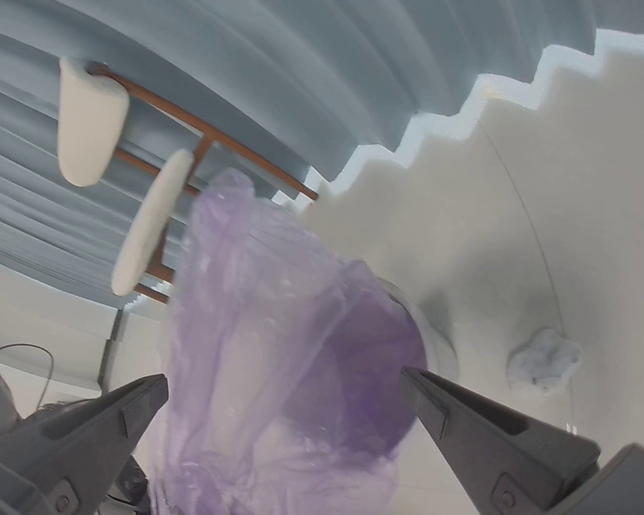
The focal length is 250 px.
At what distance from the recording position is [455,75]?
43.4 cm

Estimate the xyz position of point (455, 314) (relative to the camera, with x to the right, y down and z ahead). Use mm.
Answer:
(239, 100, 426)

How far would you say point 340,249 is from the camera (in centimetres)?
67.0

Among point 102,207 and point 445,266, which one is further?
point 102,207

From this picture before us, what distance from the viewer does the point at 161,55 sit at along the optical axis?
354 mm

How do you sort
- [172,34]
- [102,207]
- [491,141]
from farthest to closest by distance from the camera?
[102,207] → [491,141] → [172,34]

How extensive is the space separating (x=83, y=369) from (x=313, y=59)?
4120 mm

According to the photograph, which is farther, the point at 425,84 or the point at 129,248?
the point at 425,84

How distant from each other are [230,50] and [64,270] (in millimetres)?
2265

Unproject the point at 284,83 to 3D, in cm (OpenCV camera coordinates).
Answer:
(-7.7, -40.5, 51.0)

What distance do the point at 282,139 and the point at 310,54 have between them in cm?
22.7

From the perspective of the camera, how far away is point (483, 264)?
41.9cm

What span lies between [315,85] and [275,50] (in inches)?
4.69

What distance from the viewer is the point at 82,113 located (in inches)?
14.11

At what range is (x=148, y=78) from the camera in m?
0.420

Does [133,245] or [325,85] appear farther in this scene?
[325,85]

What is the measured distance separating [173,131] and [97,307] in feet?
10.212

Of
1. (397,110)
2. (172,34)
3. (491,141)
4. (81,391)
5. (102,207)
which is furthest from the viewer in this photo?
(81,391)

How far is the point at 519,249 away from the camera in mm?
381

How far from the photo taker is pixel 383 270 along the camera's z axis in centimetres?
56.0

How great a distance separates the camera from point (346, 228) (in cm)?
67.5

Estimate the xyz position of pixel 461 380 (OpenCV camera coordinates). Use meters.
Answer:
(0.238, 0.203, 0.376)

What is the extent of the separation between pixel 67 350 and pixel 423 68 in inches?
164.14
